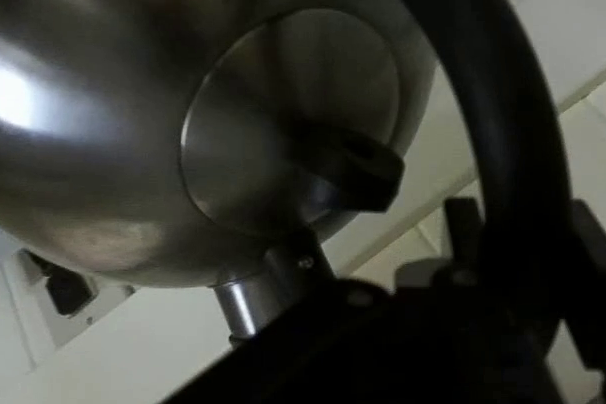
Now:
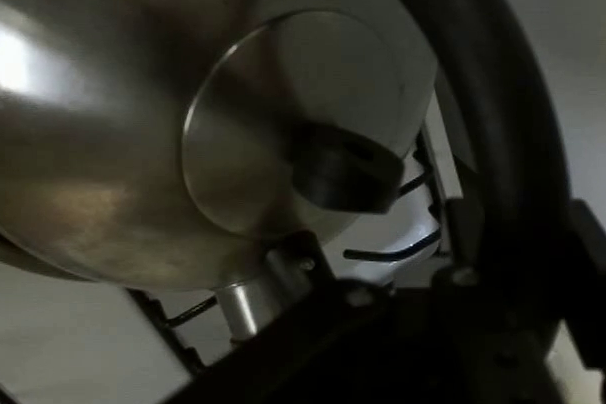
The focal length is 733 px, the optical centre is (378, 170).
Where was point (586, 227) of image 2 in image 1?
on the gripper
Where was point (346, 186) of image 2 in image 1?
moved
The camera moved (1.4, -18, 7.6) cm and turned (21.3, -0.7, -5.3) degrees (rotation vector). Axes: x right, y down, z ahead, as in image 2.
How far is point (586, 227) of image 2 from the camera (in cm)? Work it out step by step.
Match in image 1: it moves with the camera, so can't triangulate
Depth ≈ 15.0 cm
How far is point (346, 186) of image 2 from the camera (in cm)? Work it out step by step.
Match in image 1: it moved, so can't triangulate
Depth ≈ 18.2 cm
